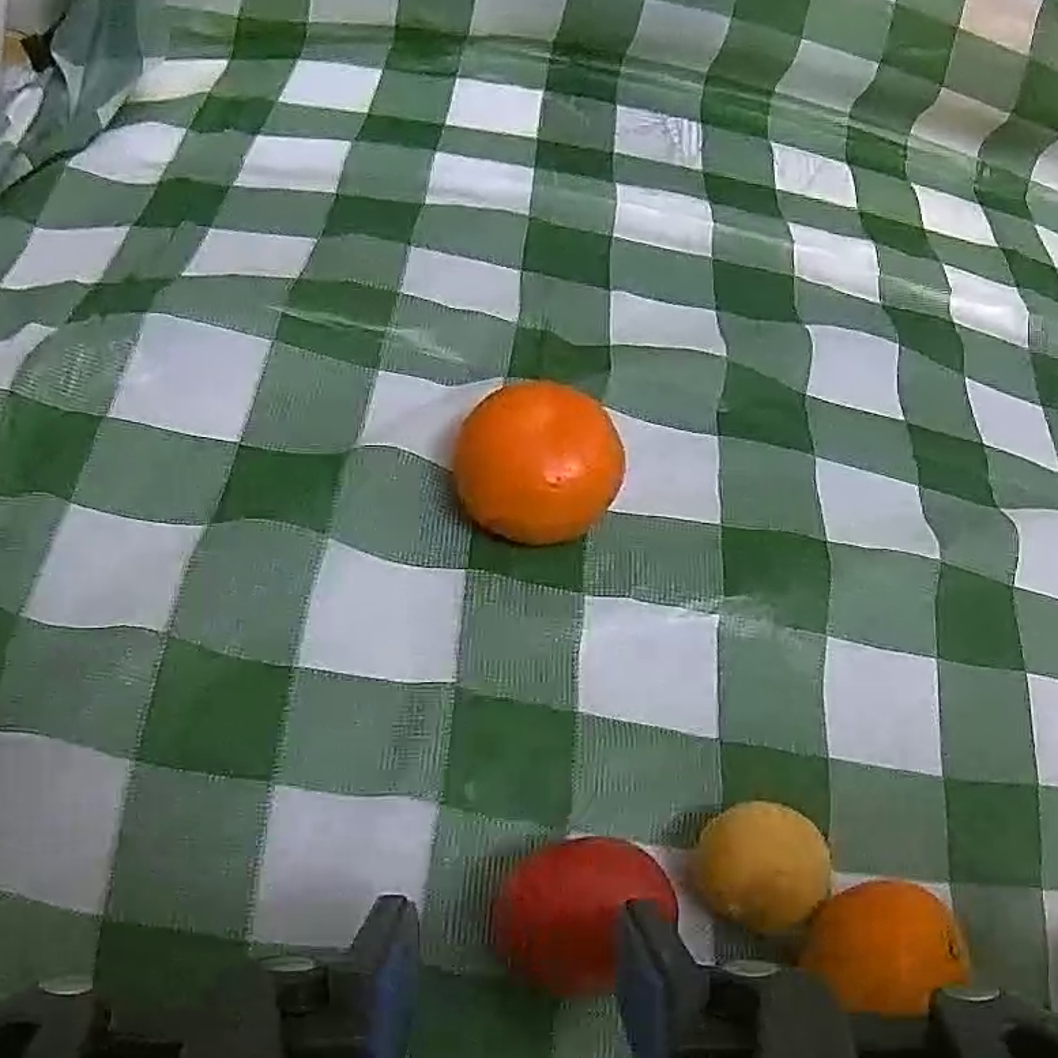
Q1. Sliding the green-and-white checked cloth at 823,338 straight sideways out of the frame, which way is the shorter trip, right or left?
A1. right

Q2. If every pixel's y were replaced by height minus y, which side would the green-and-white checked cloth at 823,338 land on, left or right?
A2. right

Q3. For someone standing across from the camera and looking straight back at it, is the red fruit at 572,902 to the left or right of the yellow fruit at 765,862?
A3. right

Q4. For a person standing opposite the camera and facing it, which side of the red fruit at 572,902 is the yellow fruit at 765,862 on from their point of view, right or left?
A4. left

